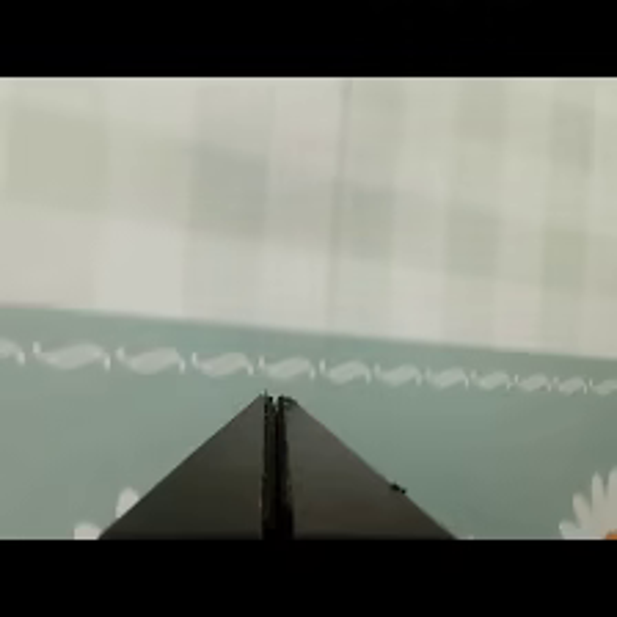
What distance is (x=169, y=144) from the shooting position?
0.299 m

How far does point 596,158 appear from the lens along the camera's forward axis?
0.440 m

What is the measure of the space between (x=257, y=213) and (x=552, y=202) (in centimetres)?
20.9

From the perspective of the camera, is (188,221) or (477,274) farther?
(477,274)

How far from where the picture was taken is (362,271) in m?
0.351

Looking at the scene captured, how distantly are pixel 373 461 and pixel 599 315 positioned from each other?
20.0cm

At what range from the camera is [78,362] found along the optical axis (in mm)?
282

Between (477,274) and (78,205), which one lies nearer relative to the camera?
(78,205)

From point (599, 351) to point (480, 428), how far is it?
11.5 centimetres

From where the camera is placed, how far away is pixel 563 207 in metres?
0.425

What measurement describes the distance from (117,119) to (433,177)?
0.587ft

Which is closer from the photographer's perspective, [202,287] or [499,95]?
[202,287]

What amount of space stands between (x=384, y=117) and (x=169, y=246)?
0.465 feet

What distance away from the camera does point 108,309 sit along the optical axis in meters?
0.288

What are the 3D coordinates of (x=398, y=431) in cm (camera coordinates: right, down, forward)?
(6.1, 6.1, 36.3)

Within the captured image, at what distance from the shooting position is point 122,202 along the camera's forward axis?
0.290 metres

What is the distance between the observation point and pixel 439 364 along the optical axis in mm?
377

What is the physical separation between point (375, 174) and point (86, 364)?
0.179 m

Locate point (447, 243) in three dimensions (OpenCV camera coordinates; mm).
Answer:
(92, -43, 379)

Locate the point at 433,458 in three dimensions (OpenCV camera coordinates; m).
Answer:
(0.083, 0.079, 0.374)

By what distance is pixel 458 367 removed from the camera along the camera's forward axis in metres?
0.384
